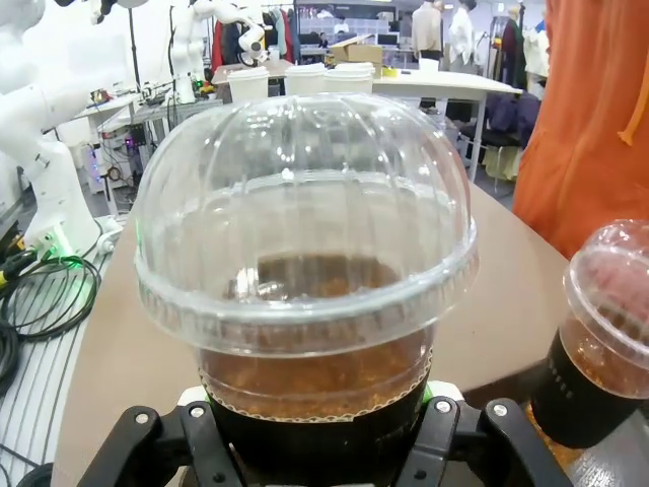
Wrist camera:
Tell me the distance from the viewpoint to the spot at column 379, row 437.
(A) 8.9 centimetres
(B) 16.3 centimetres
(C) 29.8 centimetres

(A) 8.9 centimetres

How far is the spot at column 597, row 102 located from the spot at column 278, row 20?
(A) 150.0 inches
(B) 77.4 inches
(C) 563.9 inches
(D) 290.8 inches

(A) 150.0 inches

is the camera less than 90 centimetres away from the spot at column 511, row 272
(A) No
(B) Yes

(B) Yes

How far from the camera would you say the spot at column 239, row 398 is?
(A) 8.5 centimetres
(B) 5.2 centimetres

(A) 8.5 centimetres

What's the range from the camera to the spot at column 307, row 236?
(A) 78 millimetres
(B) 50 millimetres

(A) 78 millimetres

